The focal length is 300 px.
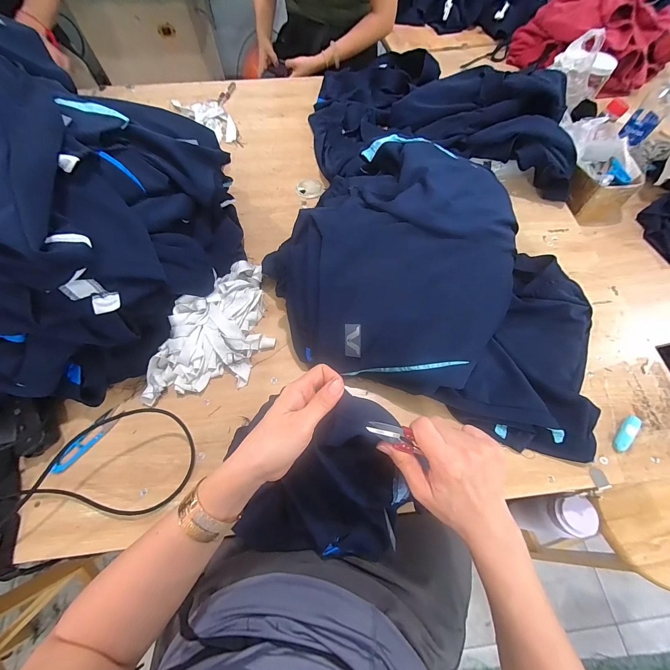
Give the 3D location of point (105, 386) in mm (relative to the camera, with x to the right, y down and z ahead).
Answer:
(-365, 82, 480)

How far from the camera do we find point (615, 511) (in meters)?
0.606

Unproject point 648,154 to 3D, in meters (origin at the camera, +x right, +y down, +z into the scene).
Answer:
(0.869, -0.500, 0.838)

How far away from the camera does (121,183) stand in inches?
16.76

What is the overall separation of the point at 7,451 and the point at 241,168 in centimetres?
70.5

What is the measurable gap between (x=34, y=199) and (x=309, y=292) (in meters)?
0.333

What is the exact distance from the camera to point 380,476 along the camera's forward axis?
0.371m

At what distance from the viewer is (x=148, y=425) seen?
0.493 metres

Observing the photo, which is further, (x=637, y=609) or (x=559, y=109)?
(x=637, y=609)

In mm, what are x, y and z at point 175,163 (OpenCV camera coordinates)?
(-268, -290, 510)

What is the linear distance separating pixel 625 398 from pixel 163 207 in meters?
0.829

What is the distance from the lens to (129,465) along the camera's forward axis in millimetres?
472

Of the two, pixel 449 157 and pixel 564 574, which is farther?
pixel 564 574

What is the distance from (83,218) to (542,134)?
2.671ft

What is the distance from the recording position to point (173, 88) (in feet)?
2.866

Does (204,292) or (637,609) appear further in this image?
(637,609)

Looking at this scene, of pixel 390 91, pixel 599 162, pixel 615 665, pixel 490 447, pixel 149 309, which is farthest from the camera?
pixel 615 665

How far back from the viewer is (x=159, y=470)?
0.471 meters

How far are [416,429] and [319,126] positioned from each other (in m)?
0.825

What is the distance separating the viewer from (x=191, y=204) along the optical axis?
1.764 feet

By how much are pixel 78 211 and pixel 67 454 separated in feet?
1.191

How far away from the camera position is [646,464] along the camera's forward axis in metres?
0.468

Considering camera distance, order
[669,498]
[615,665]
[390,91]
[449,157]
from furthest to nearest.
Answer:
1. [615,665]
2. [390,91]
3. [669,498]
4. [449,157]
